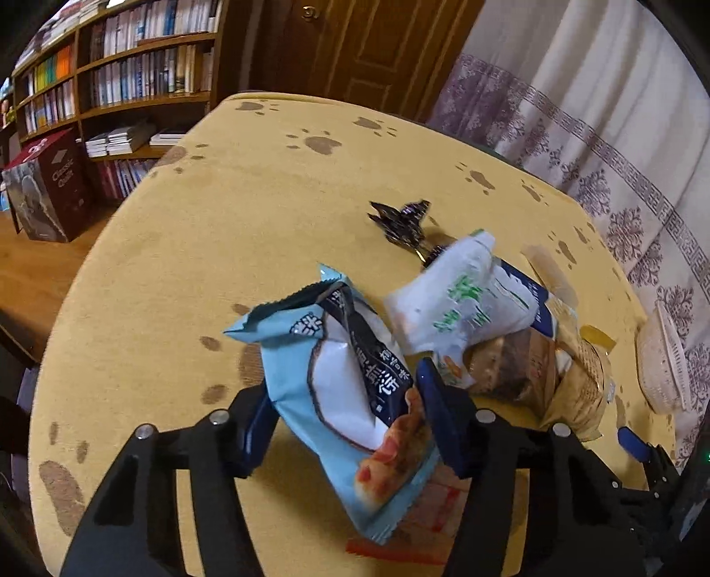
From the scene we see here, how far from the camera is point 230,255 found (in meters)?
0.157

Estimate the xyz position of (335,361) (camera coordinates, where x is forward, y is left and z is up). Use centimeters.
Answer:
(9.4, 0.6, -2.4)

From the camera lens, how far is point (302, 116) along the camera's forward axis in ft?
0.986

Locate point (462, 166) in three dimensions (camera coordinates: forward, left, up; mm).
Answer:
(332, -154, 178)

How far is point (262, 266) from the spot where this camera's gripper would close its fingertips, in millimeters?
80

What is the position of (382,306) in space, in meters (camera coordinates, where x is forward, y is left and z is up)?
(0.165, -0.018, -0.008)

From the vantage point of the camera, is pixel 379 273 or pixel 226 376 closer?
pixel 226 376

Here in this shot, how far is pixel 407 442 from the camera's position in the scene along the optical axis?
0.088 metres

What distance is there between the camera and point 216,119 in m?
0.258

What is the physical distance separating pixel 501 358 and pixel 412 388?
0.082m

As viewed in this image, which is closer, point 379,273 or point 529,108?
point 379,273

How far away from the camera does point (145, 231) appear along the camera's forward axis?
148 millimetres

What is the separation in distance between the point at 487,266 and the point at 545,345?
0.259 feet

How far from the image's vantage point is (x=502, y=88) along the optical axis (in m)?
0.569

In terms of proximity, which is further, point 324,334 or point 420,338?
point 420,338

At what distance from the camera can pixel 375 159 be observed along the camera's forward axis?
0.270 meters

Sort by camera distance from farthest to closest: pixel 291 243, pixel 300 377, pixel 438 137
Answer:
pixel 438 137, pixel 291 243, pixel 300 377

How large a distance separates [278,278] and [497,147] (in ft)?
2.540

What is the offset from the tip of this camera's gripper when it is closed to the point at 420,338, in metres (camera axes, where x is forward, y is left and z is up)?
(0.012, -0.036, 0.010)

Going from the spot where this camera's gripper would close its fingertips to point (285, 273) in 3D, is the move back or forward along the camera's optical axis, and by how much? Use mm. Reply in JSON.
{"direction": "forward", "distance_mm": 30}

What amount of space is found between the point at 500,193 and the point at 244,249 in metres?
0.336

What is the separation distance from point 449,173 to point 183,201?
29.3 centimetres

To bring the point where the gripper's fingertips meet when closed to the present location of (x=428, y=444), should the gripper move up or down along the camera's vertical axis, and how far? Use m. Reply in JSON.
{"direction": "down", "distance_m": 0.025}

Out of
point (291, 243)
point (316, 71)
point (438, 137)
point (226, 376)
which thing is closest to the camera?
point (226, 376)

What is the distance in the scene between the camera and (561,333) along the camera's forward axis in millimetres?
162

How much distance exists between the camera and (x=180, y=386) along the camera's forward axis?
108 millimetres

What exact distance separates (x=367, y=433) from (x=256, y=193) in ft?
0.607
